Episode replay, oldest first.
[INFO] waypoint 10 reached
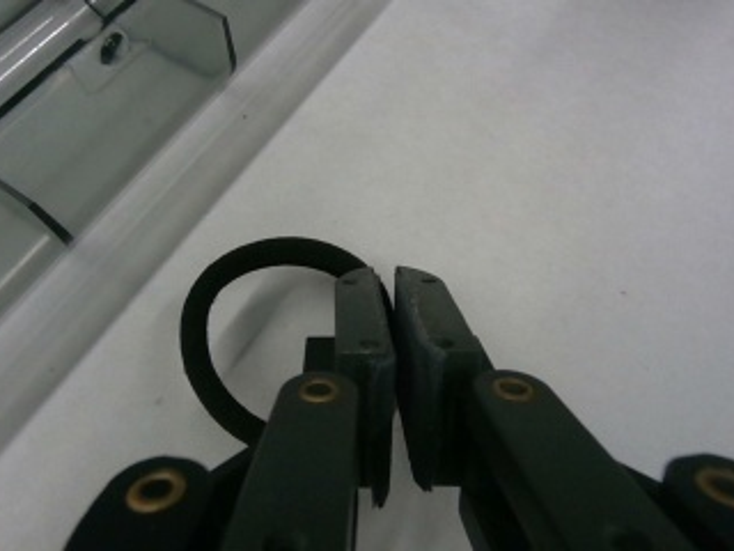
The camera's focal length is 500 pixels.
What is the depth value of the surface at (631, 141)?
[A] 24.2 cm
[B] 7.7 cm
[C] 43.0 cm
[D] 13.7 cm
D
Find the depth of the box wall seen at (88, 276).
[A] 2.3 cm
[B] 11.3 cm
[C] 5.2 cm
B
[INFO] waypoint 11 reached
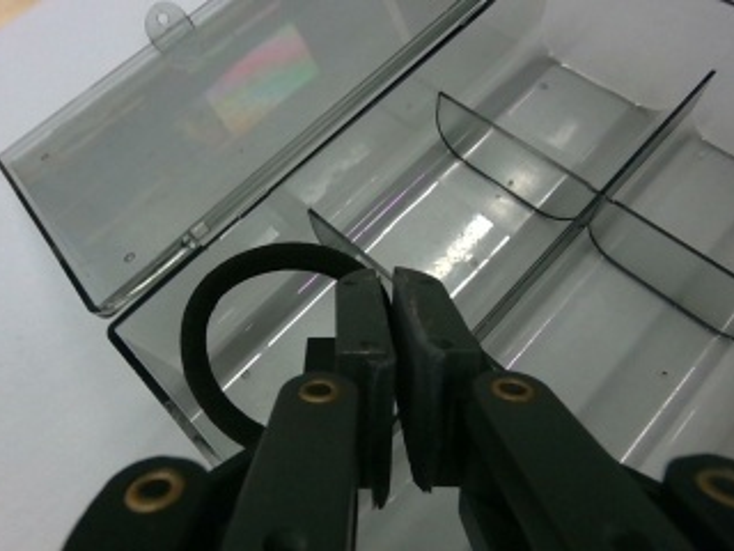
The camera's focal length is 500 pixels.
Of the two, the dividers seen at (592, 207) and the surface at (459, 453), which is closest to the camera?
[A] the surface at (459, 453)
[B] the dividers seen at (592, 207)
A
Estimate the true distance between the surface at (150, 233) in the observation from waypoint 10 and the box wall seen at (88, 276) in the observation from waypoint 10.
1.7 cm
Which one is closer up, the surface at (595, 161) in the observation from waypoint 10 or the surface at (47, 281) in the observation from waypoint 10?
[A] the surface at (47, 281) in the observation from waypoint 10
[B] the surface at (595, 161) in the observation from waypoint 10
A
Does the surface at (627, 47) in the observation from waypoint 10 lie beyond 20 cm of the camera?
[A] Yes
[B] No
B
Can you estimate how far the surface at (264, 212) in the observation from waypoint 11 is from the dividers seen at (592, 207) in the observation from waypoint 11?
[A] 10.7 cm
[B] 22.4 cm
A
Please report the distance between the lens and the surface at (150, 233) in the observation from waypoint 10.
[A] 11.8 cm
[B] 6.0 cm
A
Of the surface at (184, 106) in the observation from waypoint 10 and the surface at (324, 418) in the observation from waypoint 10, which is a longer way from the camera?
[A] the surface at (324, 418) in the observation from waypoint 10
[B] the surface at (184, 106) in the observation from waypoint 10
B
